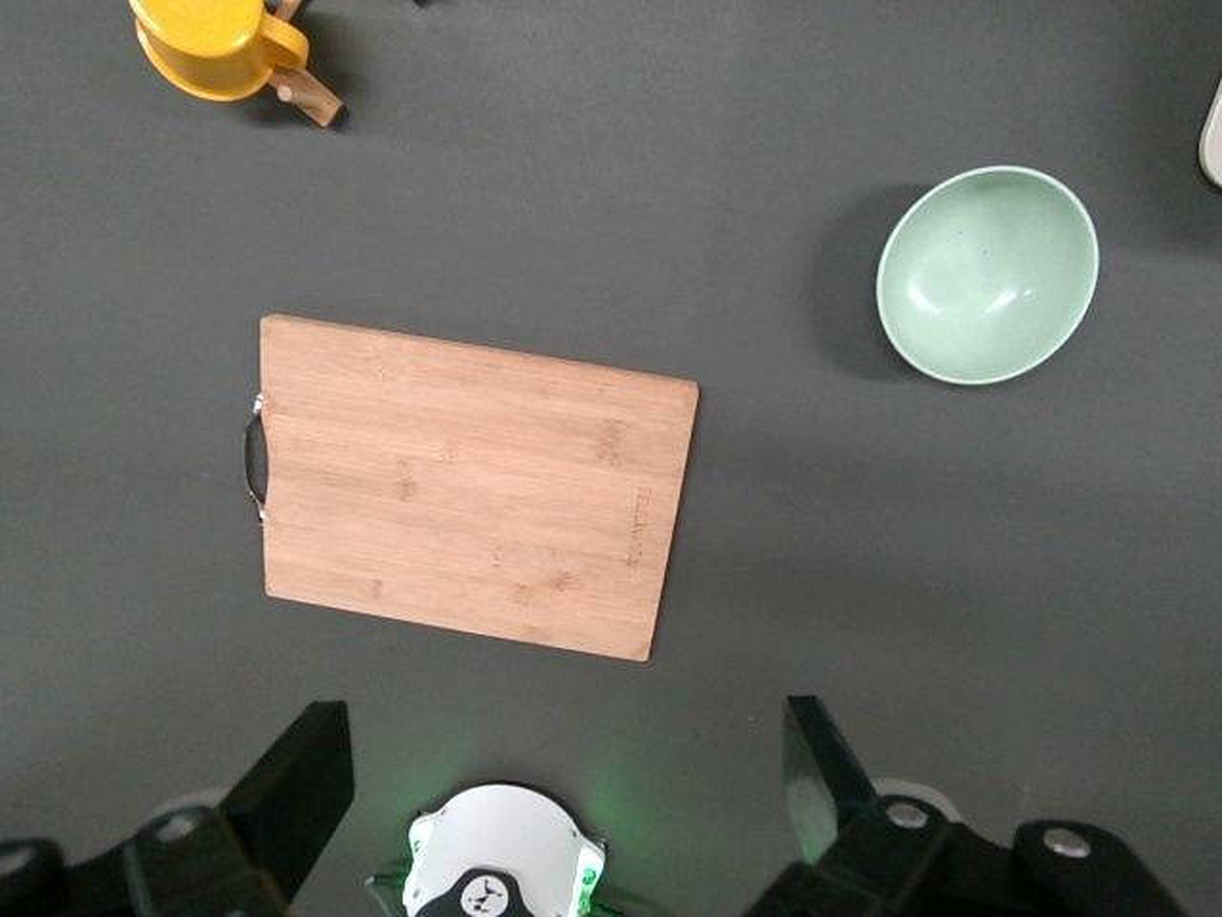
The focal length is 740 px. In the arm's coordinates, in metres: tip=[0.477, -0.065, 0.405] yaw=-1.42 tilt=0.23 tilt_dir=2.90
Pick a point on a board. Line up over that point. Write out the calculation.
Board: pixel (468, 488)
Going straight down, the gripper lands at: (649, 390)
Gap right in the image ≈ -0.142 m
Gap up in the image ≈ -0.077 m
Image right, in the arm's axes = (cos(yaw), sin(yaw)) = (cos(-1.42), sin(-1.42)) = (0.150, -0.989)
Image up, in the arm's axes = (-sin(yaw), cos(yaw)) = (0.989, 0.150)
Move = gap right × image right + gap up × image up = -0.142 × (0.150, -0.989) + (-0.077) × (0.989, 0.150) = (-0.097, 0.129) m
Target = tip + move = (0.477, -0.065) + (-0.097, 0.129) = (0.380, 0.064) m
Length of the move = √((-0.097)² + 0.129²) = 0.161 m
Lined up before the move (within 0.02 m)? 0.161 ≥ 0.02, so no
